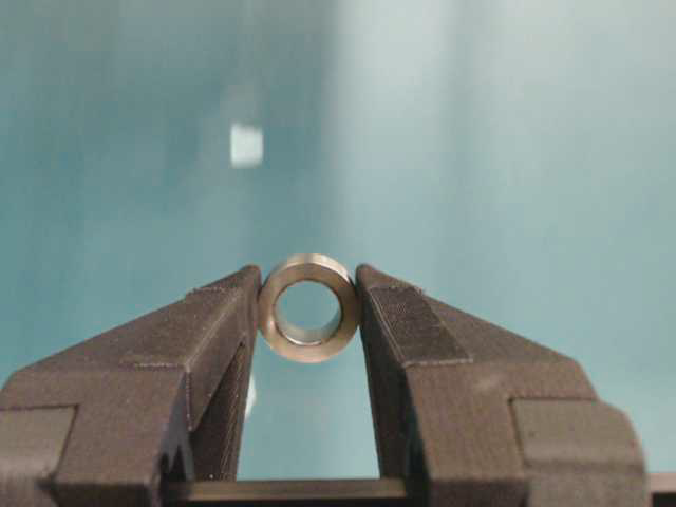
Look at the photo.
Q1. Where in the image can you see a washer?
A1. (308, 307)

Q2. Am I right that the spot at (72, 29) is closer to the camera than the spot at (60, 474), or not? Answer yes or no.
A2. No.

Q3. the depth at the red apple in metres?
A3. Can't see any red apple.

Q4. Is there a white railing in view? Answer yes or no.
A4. No.

